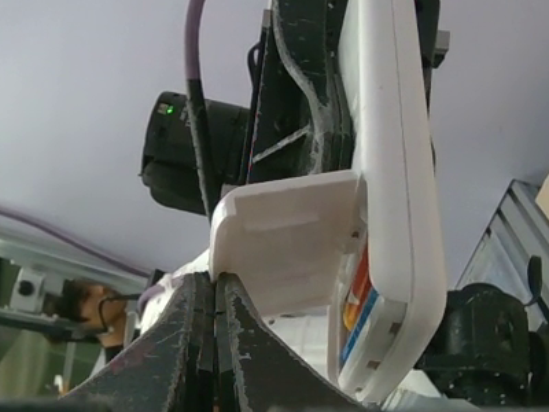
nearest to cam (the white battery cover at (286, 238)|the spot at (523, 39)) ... The white battery cover at (286, 238)
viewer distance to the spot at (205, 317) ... 11 centimetres
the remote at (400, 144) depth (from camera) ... 14 centimetres
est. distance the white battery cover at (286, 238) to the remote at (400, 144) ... 3 centimetres
